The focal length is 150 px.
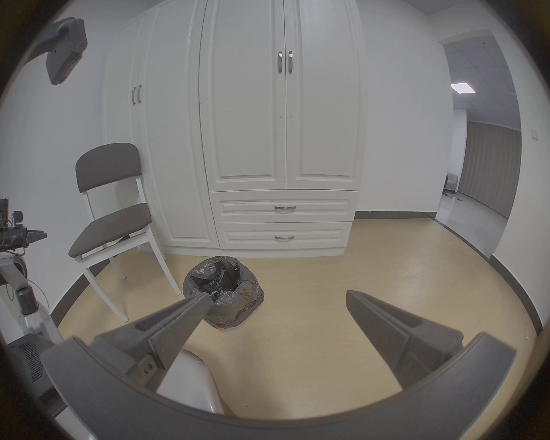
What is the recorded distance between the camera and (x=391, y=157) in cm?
112.5

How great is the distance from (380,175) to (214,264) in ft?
5.056

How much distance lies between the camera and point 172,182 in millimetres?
696

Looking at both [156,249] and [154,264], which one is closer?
[156,249]

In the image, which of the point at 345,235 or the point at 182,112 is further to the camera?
the point at 345,235

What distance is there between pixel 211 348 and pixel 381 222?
170.9cm

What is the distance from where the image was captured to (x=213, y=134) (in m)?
0.599

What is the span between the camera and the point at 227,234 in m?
0.843

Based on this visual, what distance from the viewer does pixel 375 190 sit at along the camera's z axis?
4.177 ft

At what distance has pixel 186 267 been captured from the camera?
836mm

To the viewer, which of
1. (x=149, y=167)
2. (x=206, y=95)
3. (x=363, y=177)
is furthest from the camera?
(x=363, y=177)

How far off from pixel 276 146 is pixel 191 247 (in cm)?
80.7

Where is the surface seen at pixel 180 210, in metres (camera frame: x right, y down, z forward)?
(-0.548, -0.058, 0.774)

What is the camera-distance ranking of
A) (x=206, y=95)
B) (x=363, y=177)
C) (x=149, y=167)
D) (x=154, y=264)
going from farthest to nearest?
(x=363, y=177) > (x=154, y=264) > (x=149, y=167) > (x=206, y=95)

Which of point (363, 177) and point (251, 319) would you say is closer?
point (251, 319)

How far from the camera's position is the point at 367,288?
2.210ft

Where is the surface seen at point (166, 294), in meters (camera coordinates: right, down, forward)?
(-0.587, 0.397, 0.636)

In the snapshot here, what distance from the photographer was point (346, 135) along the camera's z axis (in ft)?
1.953

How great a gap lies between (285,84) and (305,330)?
1.038m

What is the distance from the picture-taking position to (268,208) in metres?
0.768

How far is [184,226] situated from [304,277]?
0.773 metres

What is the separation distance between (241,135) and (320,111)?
37.0 cm

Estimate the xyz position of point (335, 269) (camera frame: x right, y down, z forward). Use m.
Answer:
(0.364, 0.289, 0.824)
